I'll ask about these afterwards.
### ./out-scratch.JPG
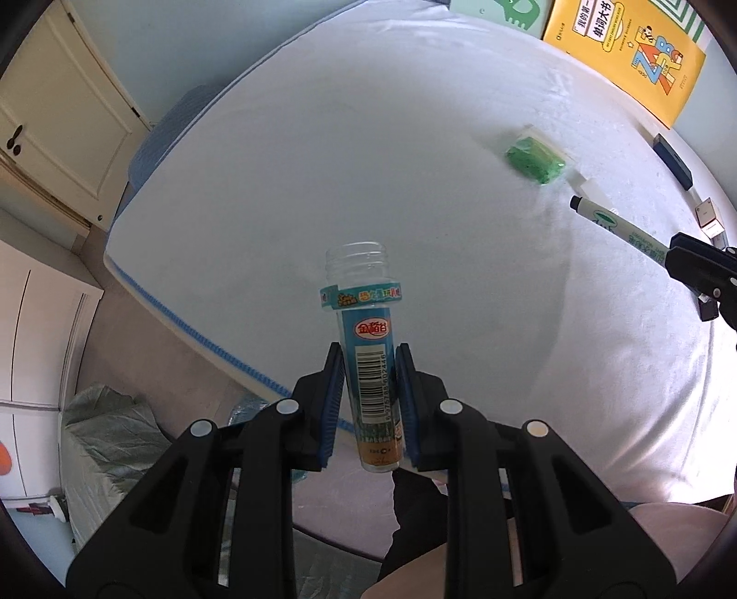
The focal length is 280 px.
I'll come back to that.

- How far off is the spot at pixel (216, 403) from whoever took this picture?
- The camera sees the spot at pixel (216, 403) at a depth of 33.3 inches.
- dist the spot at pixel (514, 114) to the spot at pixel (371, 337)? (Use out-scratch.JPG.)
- A string stretched from the spot at pixel (514, 114) to the spot at pixel (371, 337) would measure 10.9 inches.
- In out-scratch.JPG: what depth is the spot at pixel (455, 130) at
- The depth of the spot at pixel (455, 130) is 8.6 inches.
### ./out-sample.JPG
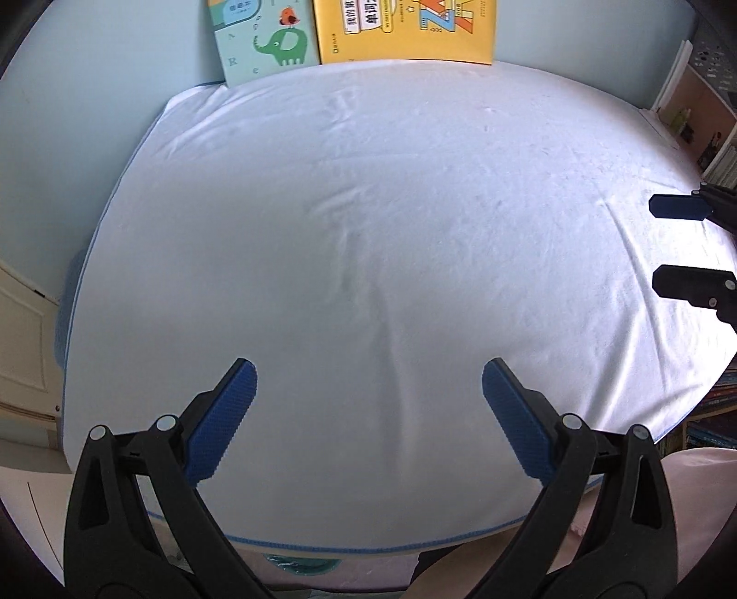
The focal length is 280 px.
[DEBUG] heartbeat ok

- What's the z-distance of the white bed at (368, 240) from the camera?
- The white bed at (368, 240) lies at roughly 9.1 inches from the camera.
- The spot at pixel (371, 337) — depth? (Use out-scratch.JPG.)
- The spot at pixel (371, 337) appears at a camera distance of 4.1 inches.
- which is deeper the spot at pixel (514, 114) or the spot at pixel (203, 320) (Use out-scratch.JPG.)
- Seen from the camera, of the spot at pixel (514, 114) and the spot at pixel (203, 320) the further one is the spot at pixel (514, 114).
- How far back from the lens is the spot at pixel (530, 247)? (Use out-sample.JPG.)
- The distance between the lens and the spot at pixel (530, 247) is 8.9 inches.
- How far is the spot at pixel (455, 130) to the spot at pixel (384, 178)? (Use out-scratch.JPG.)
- The distance of the spot at pixel (455, 130) from the spot at pixel (384, 178) is about 3.5 inches.
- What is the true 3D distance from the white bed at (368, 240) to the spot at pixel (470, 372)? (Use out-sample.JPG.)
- From the white bed at (368, 240) to the spot at pixel (470, 372) it is 5.2 inches.
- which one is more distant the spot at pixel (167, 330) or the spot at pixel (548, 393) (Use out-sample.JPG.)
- Of the spot at pixel (167, 330) and the spot at pixel (548, 393), the more remote from the camera is the spot at pixel (167, 330).
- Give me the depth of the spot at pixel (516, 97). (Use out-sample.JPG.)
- The camera is separated from the spot at pixel (516, 97) by 13.3 inches.
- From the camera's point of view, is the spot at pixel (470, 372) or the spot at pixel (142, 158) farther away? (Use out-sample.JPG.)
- As for the spot at pixel (142, 158) and the spot at pixel (470, 372), the farther away is the spot at pixel (142, 158).
